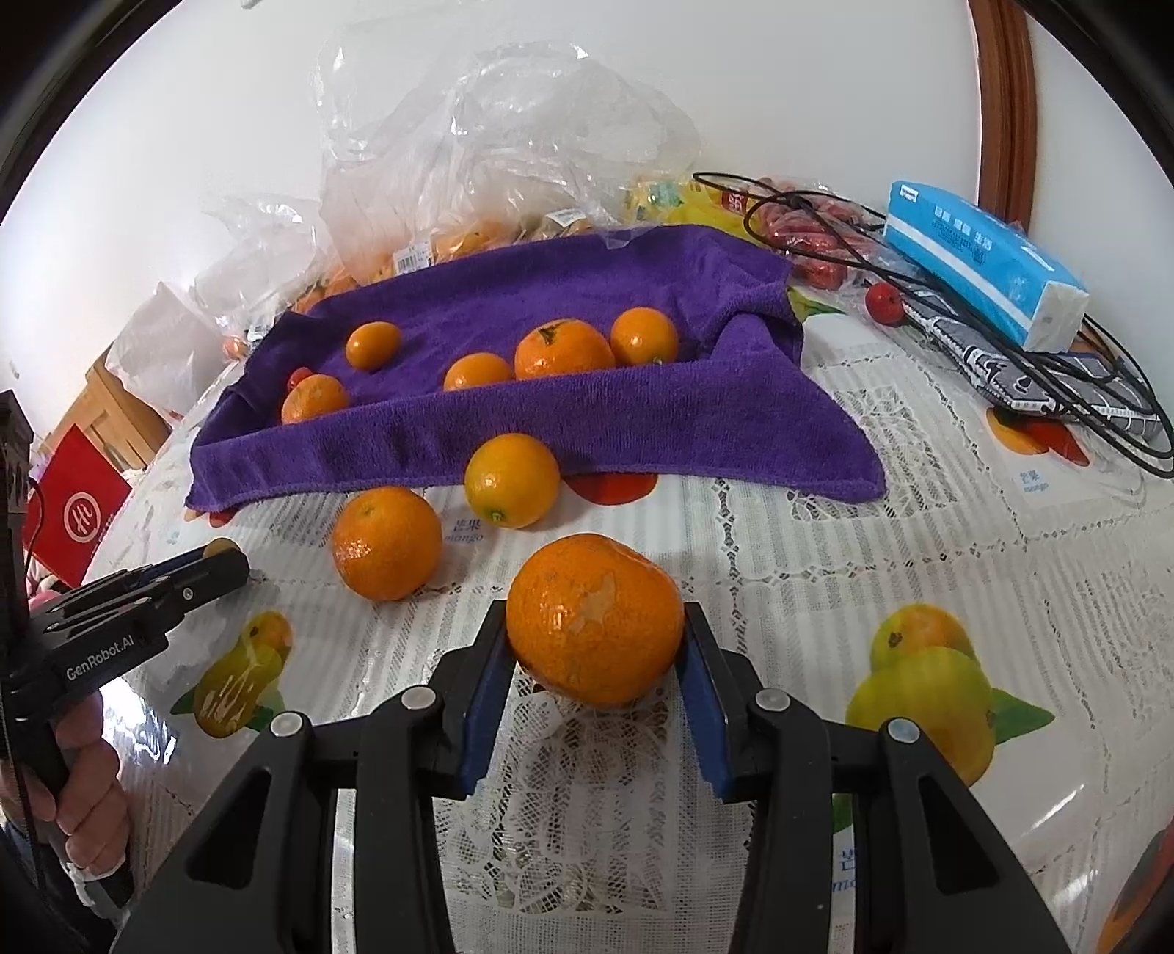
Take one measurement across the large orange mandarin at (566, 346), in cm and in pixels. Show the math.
Actual size ~ 3.9 cm
Endpoints: (515, 353), (607, 341)
Size in pixels = sqrt((607 - 515)**2 + (353 - 341)**2) = 93 px
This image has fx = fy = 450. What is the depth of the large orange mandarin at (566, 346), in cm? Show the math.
Depth = focal length * actual size / size in pixels = 450 * 3.9 / 93 = 18.9 cm
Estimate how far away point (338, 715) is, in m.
0.121
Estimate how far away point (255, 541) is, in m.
0.188
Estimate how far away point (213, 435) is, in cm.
21.5
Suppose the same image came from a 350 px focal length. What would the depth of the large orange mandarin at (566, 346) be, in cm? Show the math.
Depth = focal length * actual size / size in pixels = 350 * 3.9 / 93 = 14.7 cm
